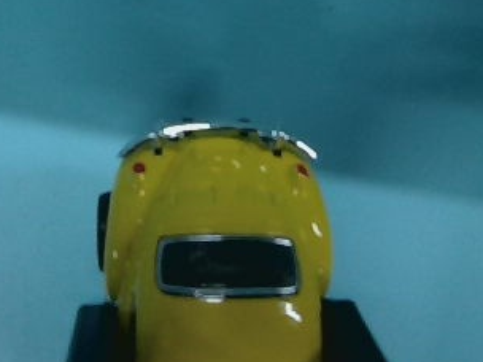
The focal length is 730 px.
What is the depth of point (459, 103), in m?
0.188
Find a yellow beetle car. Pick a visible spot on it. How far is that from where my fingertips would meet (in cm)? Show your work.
Where the fingertips would meet: pixel (216, 350), depth ≈ 16.0 cm
Yellow beetle car: pixel (212, 218), depth ≈ 14.1 cm
Ahead = object depth - fingertip depth = 14.1 - 16.0 = -1.9 cm
Right of the fingertips ≈ -0.2 cm
Down from the fingertips ≈ -3.2 cm
Straight-line distance = sqrt(ahead^2 + right^2 + down^2) = sqrt((-1.9)^2 + (-0.2)^2 + (-3.2)^2) = 3.7 cm
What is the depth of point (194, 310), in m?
0.134
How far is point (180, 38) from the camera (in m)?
0.182
